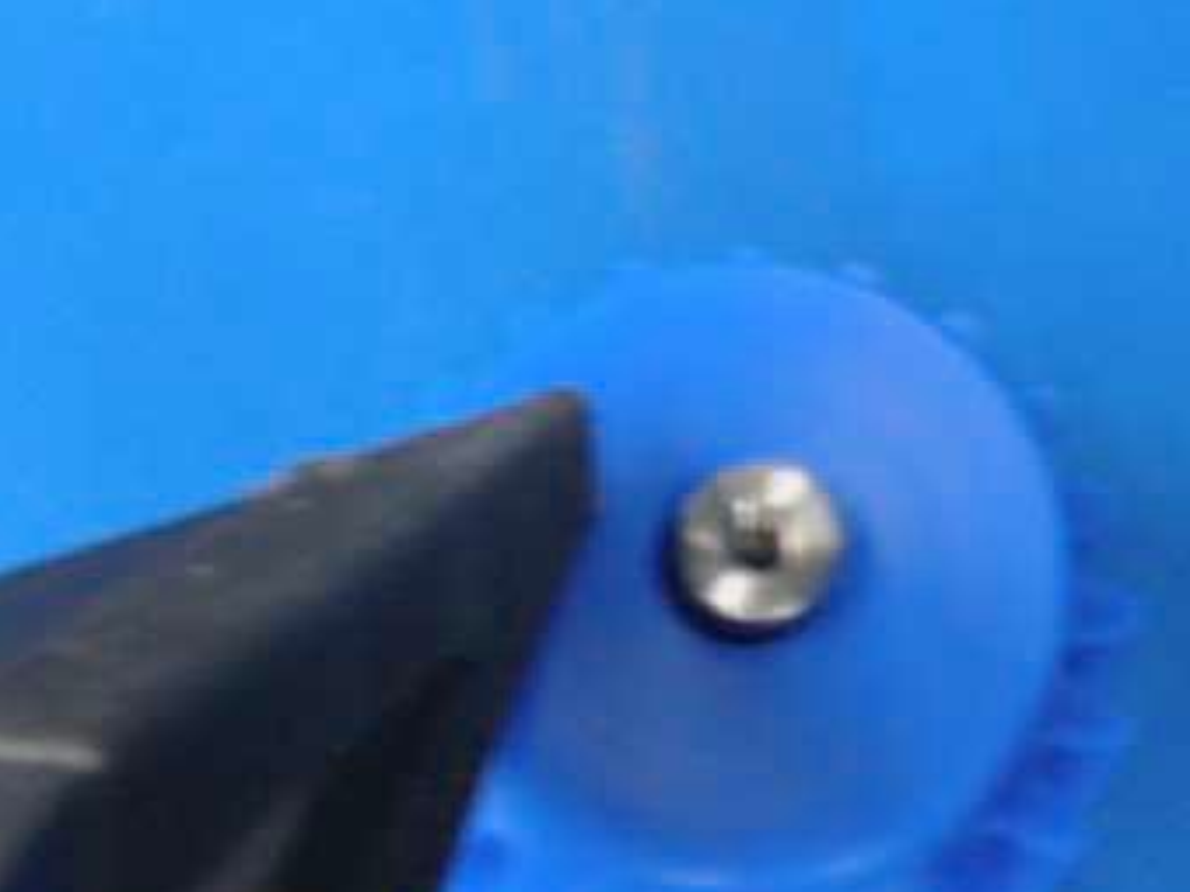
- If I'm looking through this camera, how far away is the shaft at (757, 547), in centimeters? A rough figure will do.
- About 16 centimeters.
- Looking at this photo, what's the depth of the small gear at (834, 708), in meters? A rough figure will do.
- The depth is 0.16 meters.
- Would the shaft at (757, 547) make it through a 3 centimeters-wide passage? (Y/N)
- Y
